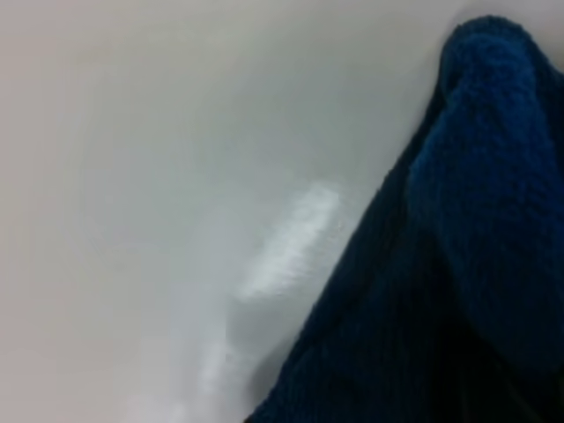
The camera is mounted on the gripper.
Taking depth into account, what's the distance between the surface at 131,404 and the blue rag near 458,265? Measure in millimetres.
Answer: about 87 mm
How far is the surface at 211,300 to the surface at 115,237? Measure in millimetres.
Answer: about 28 mm
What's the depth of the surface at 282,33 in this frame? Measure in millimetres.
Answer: about 128 mm
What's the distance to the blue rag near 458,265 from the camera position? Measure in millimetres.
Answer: about 112 mm
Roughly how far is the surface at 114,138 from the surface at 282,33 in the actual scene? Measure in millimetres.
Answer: about 48 mm
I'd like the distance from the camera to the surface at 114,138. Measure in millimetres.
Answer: about 130 mm
